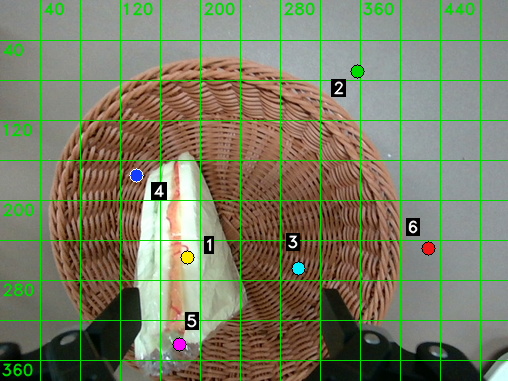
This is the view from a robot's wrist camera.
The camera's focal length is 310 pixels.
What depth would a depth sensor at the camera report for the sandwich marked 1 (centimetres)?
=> about 21.2 centimeters
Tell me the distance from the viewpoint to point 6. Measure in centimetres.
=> about 28.4 centimeters
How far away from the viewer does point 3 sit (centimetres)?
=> about 28.7 centimeters
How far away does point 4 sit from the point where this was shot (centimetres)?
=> about 29.0 centimeters
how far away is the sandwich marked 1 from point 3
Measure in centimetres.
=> about 11.8 centimeters
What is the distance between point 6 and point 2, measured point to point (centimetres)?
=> about 17.3 centimeters
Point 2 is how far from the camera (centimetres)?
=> about 26.2 centimeters
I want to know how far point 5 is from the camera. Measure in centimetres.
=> about 18.7 centimeters
